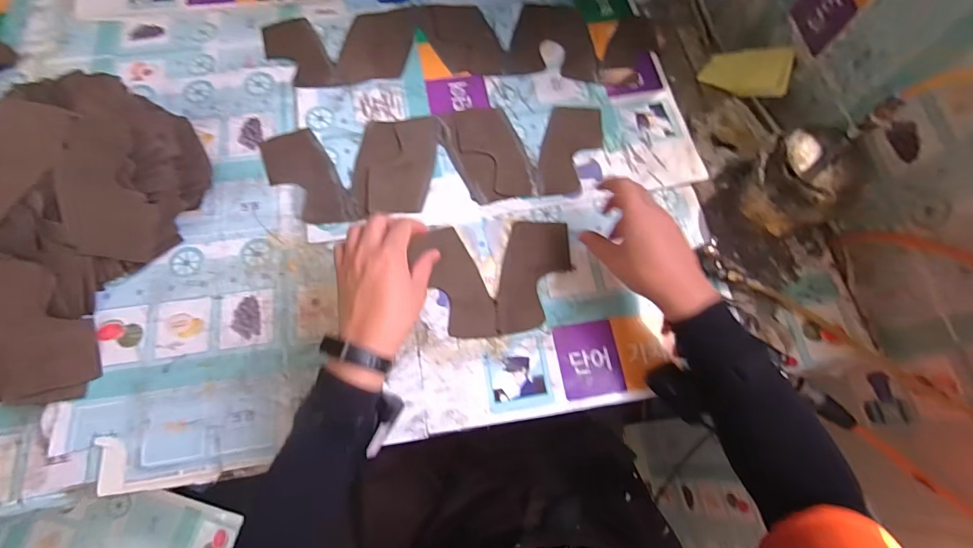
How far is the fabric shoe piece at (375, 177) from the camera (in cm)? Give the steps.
Edge pixels: (259, 149), (442, 131)
Actual size ≈ 23.9 cm
Size in the image = sqrt((442 - 259)^2 + (149 - 131)^2) = 184 px
Focal length ≈ 450 px
Depth = focal length * actual size / size in the image = 450 * 23.9 / 184 = 58.5 cm
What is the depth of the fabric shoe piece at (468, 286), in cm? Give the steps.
Edge pixels: (409, 257), (570, 257)
Actual size ≈ 19.5 cm
Size in the image = 570 - 409 = 161 px
Depth = focal length * actual size / size in the image = 450 * 19.5 / 161 = 54.5 cm
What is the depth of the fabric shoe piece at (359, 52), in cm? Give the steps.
Edge pixels: (266, 56), (413, 41)
Actual size ≈ 21.3 cm
Size in the image = sqrt((413 - 266)^2 + (56 - 41)^2) = 148 px
Depth = focal length * actual size / size in the image = 450 * 21.3 / 148 = 64.8 cm
